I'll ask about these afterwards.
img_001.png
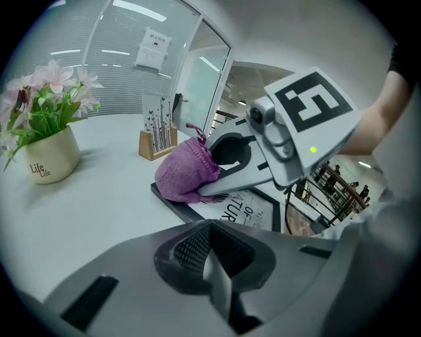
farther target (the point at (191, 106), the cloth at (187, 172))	The point at (191, 106).
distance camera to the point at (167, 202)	12.0 cm.
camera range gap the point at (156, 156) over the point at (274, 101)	11.5 cm.
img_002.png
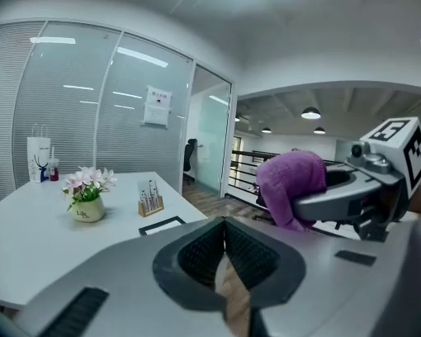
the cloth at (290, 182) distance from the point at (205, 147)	297.7 cm.
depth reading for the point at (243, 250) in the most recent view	7.9 cm.
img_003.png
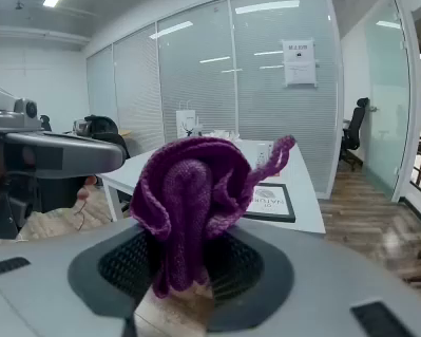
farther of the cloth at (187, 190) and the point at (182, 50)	The point at (182, 50).
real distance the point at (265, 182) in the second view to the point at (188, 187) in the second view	314.1 cm.
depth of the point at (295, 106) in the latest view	159.4 cm.
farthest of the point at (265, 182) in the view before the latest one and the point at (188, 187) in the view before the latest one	The point at (188, 187) in the view before the latest one.
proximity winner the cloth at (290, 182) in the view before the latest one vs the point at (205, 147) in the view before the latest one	The cloth at (290, 182) in the view before the latest one.
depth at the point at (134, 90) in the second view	126.5 cm.
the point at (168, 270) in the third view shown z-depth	9.2 cm.
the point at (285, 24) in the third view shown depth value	126.0 cm.
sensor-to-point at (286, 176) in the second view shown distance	11.0 cm.
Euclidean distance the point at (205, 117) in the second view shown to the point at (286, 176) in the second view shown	311.1 cm.
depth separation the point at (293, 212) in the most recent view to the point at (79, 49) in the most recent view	182.7 cm.
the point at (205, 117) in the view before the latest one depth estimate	293.1 cm.
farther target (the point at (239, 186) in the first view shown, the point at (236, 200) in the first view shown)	The point at (236, 200) in the first view shown.
